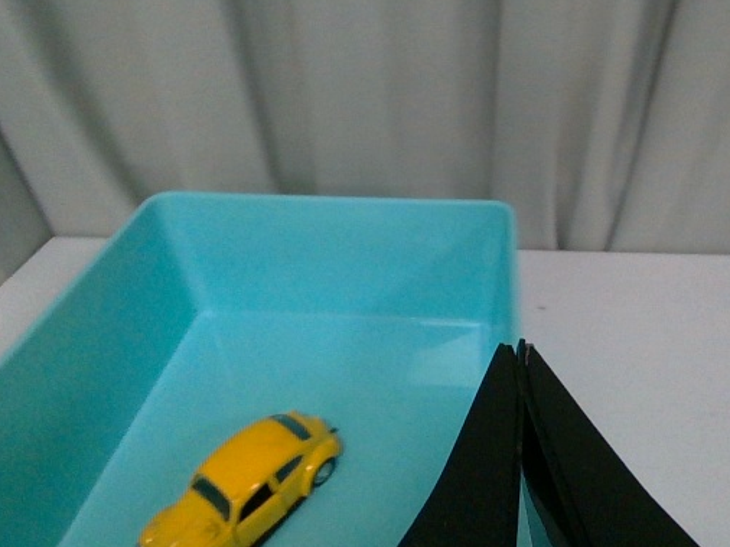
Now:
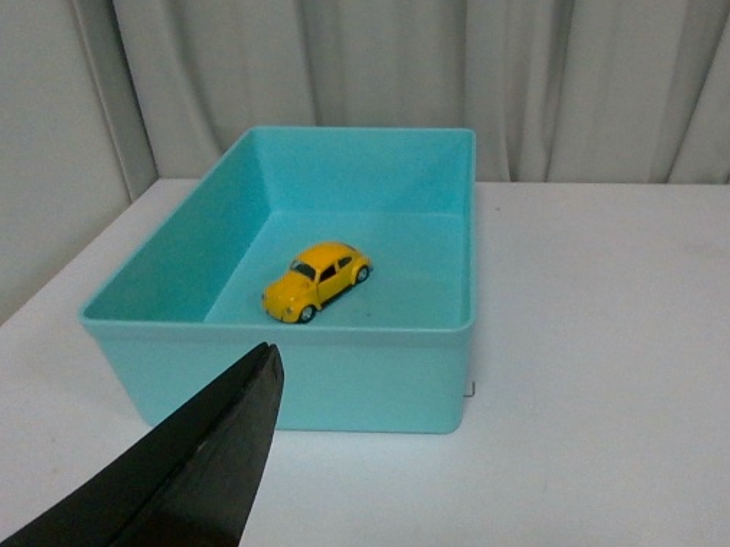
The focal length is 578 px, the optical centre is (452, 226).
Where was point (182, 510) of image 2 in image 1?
on the gripper
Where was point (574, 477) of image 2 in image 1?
out of view
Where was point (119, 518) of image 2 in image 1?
on the gripper
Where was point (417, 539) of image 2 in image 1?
out of view
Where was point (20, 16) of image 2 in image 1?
out of view
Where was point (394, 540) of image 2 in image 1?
out of view
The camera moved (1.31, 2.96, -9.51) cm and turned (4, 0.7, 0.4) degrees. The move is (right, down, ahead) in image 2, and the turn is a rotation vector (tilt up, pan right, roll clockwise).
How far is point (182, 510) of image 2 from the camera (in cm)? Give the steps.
In image 1: it moves with the camera, so can't triangulate
Estimated depth ≈ 7.1 cm
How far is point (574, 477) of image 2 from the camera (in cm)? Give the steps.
In image 1: out of view, so can't triangulate
Estimated depth ≈ 36.5 cm
